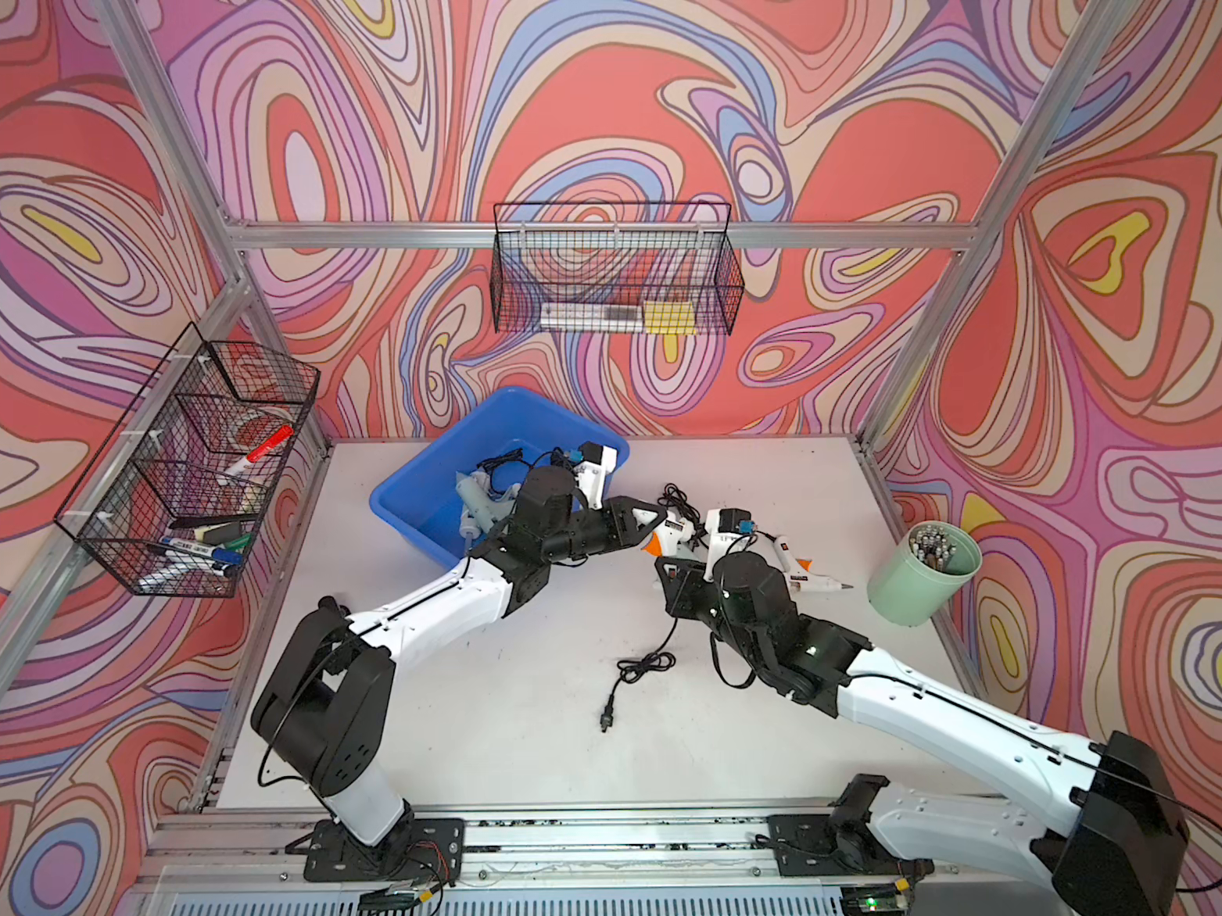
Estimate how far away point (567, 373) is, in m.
1.147
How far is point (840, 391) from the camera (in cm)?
119.3
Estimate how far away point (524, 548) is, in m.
0.664
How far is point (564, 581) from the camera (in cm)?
101.0
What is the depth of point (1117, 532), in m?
0.689
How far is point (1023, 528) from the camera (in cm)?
83.7
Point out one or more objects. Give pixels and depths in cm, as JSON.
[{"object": "white box in basket", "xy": [605, 316], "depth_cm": 84.8}]
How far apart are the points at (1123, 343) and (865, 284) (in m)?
0.399
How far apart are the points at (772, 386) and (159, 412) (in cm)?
104.4
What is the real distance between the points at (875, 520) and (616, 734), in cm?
65.6
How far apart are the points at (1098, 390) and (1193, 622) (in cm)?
28.9
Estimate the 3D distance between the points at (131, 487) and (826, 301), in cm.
109.7
